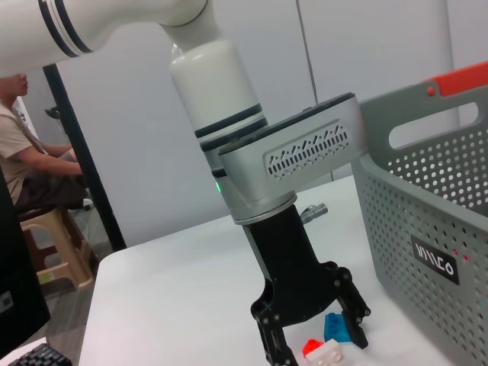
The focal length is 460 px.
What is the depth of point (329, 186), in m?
0.802
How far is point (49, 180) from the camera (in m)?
2.308
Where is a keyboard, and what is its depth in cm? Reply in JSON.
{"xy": [43, 354], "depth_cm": 86.9}
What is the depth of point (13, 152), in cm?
205.0
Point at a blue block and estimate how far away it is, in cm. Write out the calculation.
Location: (334, 329)
Opposite edges: (337, 314), (337, 341)
Apparent size = 341 − 314 = 27 px
Physical size ≈ 2.6 cm
Depth = focal length × physical size ÷ apparent size = 460 × 2.6 ÷ 27 = 44.3 cm
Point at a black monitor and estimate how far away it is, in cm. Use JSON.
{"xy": [24, 312], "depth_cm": 79.7}
